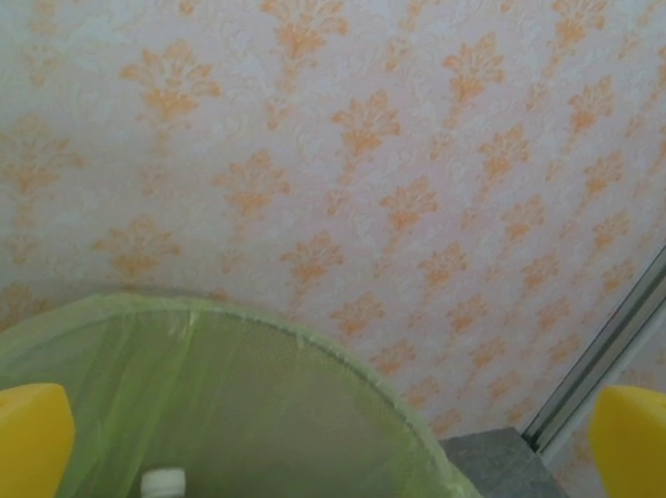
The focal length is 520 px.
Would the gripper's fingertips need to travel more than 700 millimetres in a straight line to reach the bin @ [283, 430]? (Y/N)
N

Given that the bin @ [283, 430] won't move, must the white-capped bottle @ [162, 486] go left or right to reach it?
right

